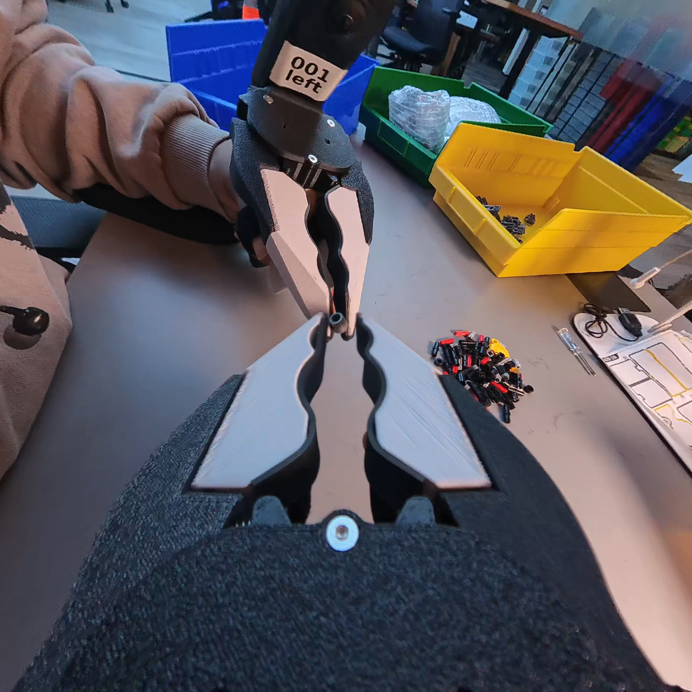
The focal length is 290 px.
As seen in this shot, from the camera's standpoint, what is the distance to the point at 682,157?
4.449m

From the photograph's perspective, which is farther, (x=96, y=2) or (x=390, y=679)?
(x=96, y=2)

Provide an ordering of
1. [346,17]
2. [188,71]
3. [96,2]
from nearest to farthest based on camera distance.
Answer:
1. [346,17]
2. [188,71]
3. [96,2]

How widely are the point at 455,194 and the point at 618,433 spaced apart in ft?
1.099

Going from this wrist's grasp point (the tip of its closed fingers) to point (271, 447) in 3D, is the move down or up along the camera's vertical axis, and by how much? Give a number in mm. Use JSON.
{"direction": "down", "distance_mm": 39}

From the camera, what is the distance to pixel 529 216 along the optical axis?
492 millimetres

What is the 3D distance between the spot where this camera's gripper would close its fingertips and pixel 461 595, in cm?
12.2

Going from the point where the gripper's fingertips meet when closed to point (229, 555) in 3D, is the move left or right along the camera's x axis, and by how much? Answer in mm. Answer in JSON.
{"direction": "left", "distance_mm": 20}

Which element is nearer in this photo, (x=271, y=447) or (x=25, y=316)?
(x=271, y=447)

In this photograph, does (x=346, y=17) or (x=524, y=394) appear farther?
(x=524, y=394)

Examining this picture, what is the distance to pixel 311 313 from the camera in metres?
0.162

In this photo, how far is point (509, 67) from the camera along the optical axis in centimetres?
399.2

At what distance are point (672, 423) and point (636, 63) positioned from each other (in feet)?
17.551

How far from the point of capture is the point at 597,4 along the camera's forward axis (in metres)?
3.587

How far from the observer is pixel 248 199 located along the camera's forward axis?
0.160m

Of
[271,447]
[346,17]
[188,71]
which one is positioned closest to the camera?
[271,447]

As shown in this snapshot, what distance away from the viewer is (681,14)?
9.505 feet

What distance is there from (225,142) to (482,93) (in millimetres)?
654

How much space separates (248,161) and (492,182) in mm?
472

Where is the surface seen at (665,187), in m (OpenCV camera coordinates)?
(4.218, -2.091, 3.833)

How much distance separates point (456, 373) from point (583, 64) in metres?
6.053

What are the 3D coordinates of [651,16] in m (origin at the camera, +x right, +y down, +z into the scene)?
(3.282, -3.542, 3.124)

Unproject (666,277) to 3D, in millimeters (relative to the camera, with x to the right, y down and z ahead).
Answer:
(2361, -502, 2135)

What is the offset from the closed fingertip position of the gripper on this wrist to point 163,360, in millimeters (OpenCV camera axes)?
(-133, 25, 59)

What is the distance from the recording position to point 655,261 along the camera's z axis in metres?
2.311

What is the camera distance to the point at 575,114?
4014mm

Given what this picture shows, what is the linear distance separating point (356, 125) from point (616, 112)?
5.096 m
